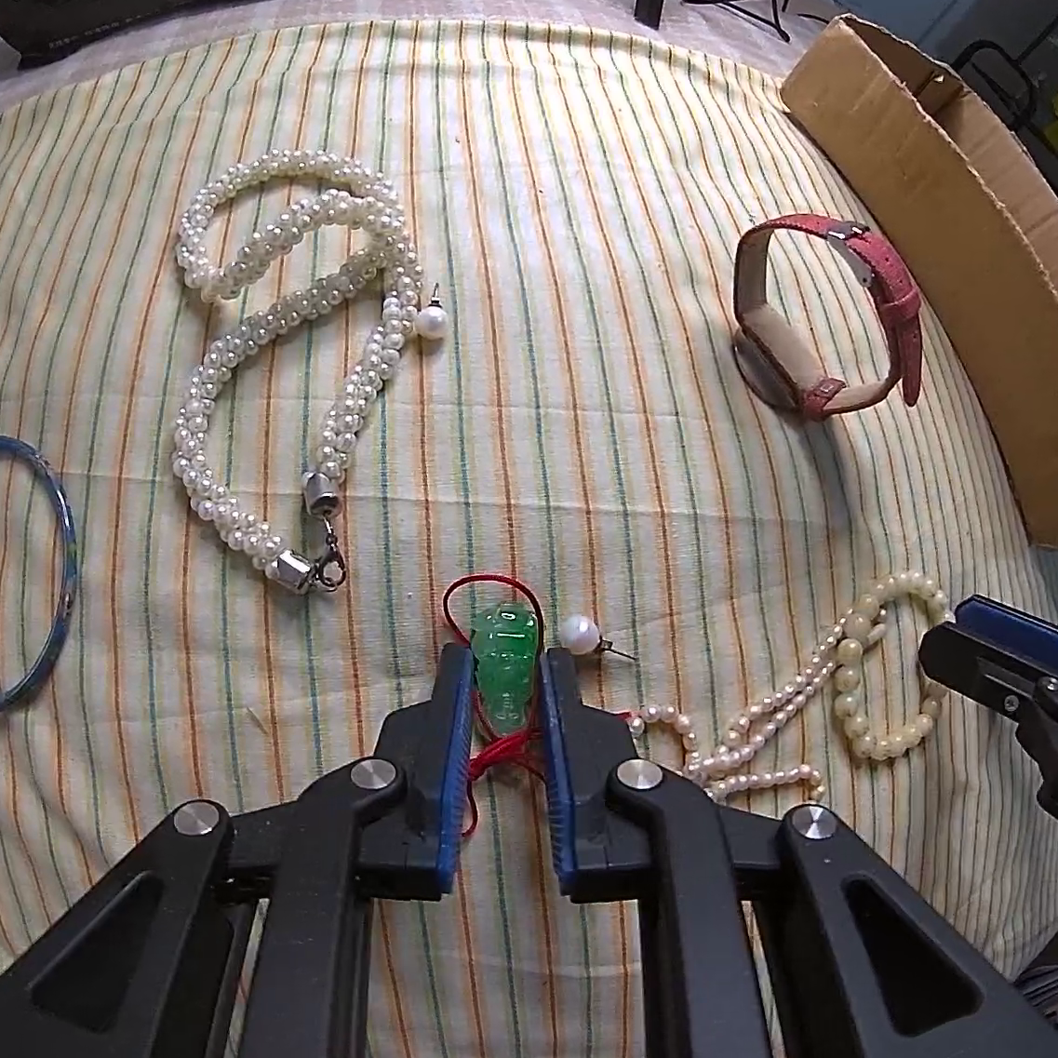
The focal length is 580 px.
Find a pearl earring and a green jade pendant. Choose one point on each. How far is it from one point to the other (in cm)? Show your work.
Pearl earring: at (579, 630), depth ~ 12.5 cm
Green jade pendant: at (506, 635), depth ~ 12.1 cm
Offset in the image plane ~ 1.6 cm
Depth offset = 12.5 - 12.1 = 0.4 cm
Total distance = sqrt(offset in the image plane**2 + depth offset**2) = sqrt(1.6**2 + 0.4**2) = 1.6 cm
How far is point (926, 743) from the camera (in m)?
0.139
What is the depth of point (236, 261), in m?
0.116
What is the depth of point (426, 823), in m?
0.072
